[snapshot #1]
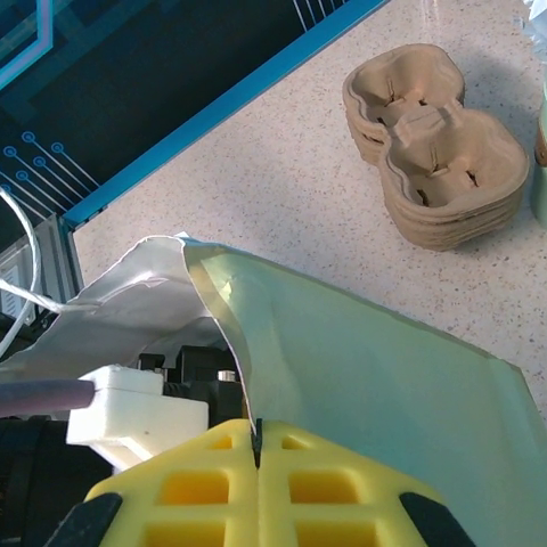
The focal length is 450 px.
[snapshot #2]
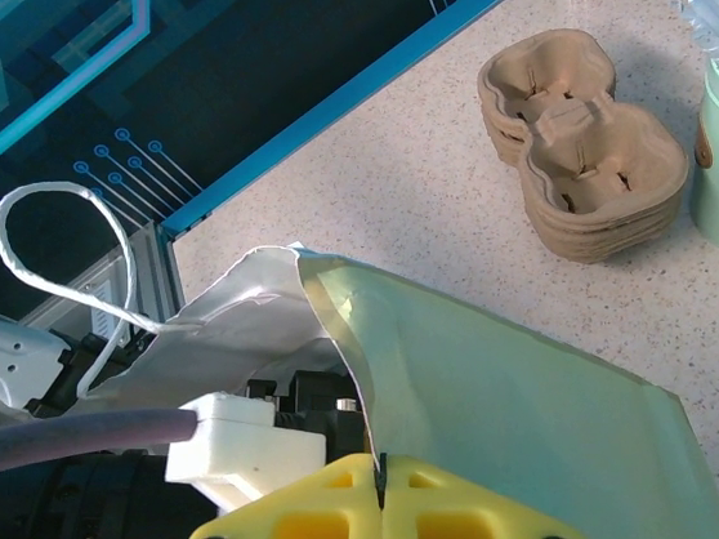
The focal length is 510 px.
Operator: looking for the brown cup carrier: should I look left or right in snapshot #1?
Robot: right
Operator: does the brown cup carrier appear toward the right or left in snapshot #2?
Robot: right
